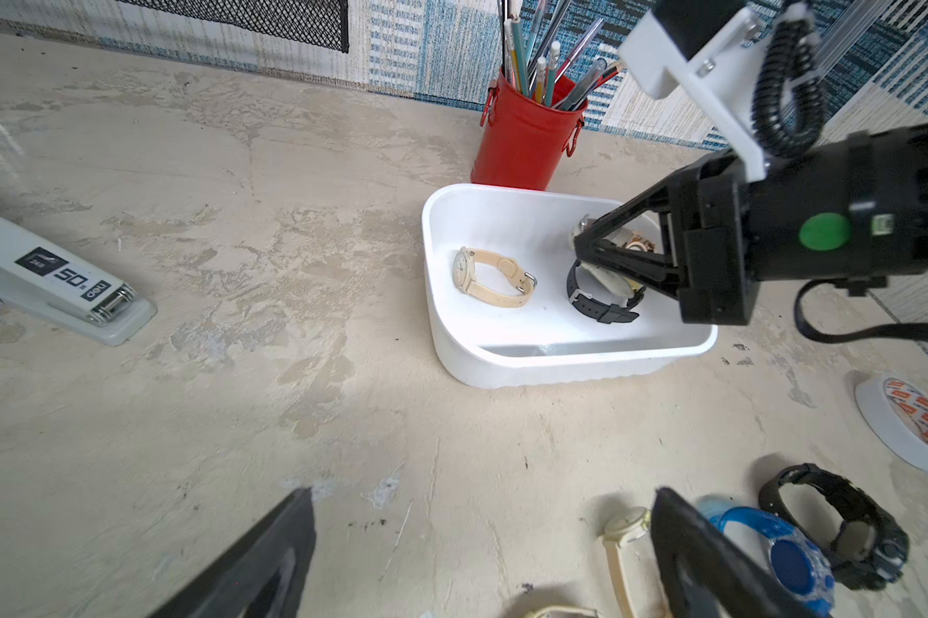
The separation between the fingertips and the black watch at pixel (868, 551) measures 0.315 m.
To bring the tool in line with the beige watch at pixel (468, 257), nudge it left.
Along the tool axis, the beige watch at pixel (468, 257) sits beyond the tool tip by 0.222 m.
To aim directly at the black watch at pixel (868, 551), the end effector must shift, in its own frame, down.
